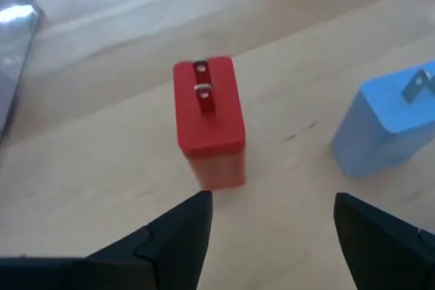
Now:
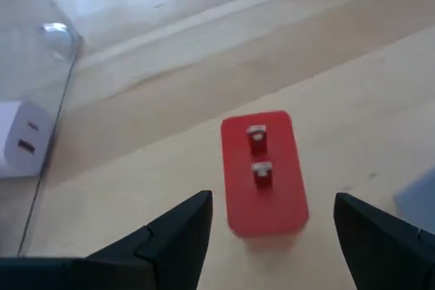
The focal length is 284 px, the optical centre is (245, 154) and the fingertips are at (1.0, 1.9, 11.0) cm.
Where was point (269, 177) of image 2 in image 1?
[212, 104]
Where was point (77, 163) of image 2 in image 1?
[40, 123]
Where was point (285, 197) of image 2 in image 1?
[227, 121]
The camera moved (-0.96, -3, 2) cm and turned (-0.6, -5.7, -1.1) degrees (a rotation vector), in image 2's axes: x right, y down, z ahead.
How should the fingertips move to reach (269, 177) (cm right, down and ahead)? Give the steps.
Match in image 1: (212, 104)
Lens distortion: small
Corrected for the turn = (212, 104) rotated by (0.6, 5.7, 1.1) degrees = (241, 101)
Parallax in y = 101 − 177 = -76 px
Pixels from centre = 101 − 154 = -53 px
Depth = (focal length × move down − pixels from centre × move ahead) / parallax = (284 × (-3) − (-53) × 2) / (-76) = (-852 − (-106)) / (-76) = -746 / (-76) = 9.8 cm
Right of the camera = (x − centre x) × depth / focal length = (269 − 245) × 9.8 / 284 = 0.8 cm
Down from the camera = (y − centre y) × depth / focal length = (177 − 154) × 9.8 / 284 = 0.8 cm
Offset = (right, down, depth) − fingertips = (0.8, 0.8, 9.8) − (1.0, 1.9, 11.0) = (-0.2, -1.1, -1.2) cm
Between the fingers? maybe
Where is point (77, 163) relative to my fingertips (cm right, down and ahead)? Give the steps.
Match in image 1: (40, 123)
Lens distortion: small
Corrected for the turn = (40, 123) rotated by (0.6, 5.7, 1.1) degrees = (81, 119)
Parallax in y = 119 − 163 = -44 px
Pixels from centre = 119 − 154 = -35 px
Depth = (focal length × move down − pixels from centre × move ahead) / parallax = (284 × (-3) − (-35) × 2) / (-44) = (-852 − (-70)) / (-44) = -782 / (-44) = 17.8 cm
Right of the camera ≈ -10.7 cm
Down from the camera ≈ 0.6 cm
Offset = (right, down, depth) − fingertips = (-10.7, 0.6, 17.8) − (1.0, 1.9, 11.0) = (-11.7, -1.3, 6.8) cm
Between the fingers? no
